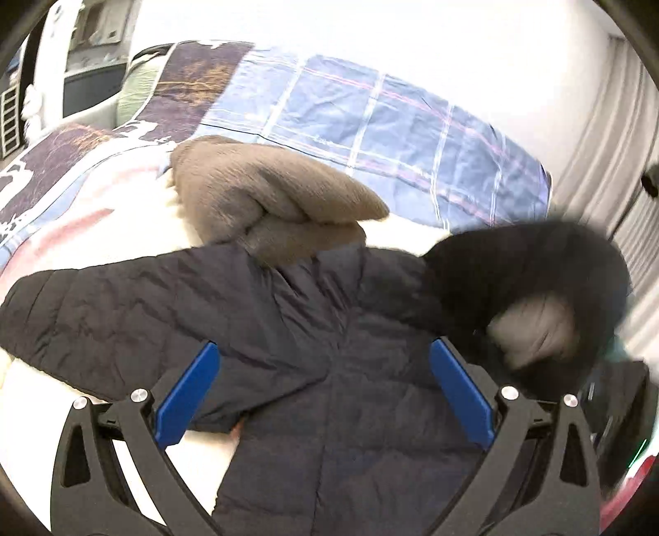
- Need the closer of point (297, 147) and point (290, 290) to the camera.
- Point (290, 290)
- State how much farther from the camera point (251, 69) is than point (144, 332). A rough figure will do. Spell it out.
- Fifty-three centimetres
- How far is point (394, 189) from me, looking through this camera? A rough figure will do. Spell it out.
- Seventy-six centimetres
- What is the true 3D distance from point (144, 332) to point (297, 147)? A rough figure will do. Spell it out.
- Seventy-four centimetres
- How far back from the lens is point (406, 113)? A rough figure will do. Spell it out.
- Seventy-eight centimetres
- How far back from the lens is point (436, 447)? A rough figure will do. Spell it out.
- Seventeen centimetres
